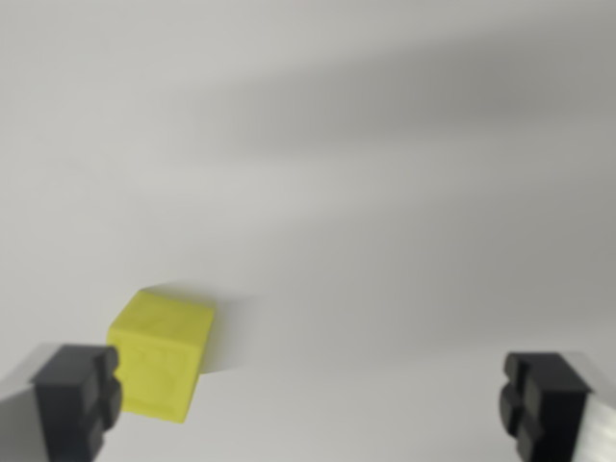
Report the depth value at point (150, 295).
0.327 m.
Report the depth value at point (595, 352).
0.343 m.
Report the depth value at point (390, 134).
0.302 m.
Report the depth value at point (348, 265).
0.327 m.
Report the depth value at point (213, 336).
0.340 m.
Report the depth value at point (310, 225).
0.319 m.
